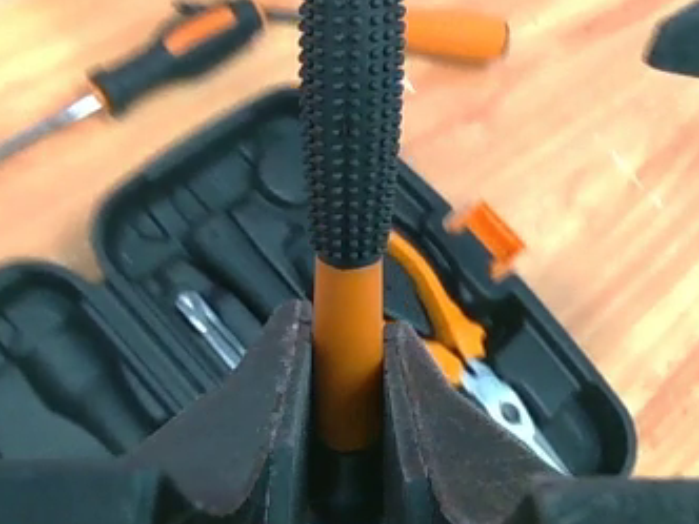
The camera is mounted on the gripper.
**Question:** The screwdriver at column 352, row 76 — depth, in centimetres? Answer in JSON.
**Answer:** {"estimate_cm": 9.8}

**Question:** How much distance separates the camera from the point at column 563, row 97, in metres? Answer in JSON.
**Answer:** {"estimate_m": 0.488}

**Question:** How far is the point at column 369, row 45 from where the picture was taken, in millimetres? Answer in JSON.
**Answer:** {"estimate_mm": 97}

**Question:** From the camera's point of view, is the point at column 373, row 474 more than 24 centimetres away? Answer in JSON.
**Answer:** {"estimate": false}

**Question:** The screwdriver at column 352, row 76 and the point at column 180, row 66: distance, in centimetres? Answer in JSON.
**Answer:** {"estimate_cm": 32.3}

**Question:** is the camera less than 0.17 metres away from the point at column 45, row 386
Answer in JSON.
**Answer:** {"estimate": false}

